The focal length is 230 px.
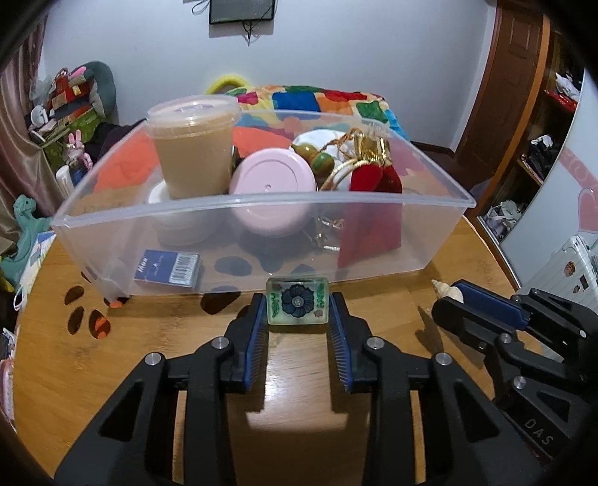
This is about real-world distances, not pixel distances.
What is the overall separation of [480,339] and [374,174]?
0.118 m

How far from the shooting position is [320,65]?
126.4 centimetres

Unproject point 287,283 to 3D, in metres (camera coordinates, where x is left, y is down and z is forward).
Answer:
(0.006, 0.022, 0.122)

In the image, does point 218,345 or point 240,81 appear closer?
point 218,345

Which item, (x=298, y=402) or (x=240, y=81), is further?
(x=240, y=81)

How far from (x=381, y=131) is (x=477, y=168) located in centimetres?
221.3

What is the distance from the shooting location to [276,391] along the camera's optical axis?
0.339 feet

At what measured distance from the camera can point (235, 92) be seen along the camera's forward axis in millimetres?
773

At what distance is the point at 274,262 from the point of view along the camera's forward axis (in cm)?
12.6

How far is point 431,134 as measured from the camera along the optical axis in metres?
1.820

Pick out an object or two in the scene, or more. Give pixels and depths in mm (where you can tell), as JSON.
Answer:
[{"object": "blue flower", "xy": [298, 305], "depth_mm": 118}, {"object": "round wooden table", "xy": [149, 337], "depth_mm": 112}, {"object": "lidded cup", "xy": [192, 150], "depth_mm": 120}, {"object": "pink round lid", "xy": [271, 180], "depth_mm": 148}, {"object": "clear plastic bin", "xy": [261, 198]}, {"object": "blue card box", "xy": [168, 267], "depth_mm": 112}]

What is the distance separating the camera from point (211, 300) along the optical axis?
5.45 inches

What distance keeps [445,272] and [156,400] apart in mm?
222

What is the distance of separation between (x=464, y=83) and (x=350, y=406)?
251.8 cm

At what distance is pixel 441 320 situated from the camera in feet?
0.353

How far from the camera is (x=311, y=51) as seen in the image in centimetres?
116.8

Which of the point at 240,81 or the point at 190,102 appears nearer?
the point at 190,102

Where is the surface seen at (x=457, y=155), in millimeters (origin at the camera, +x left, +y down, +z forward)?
(-1651, -897, 1853)
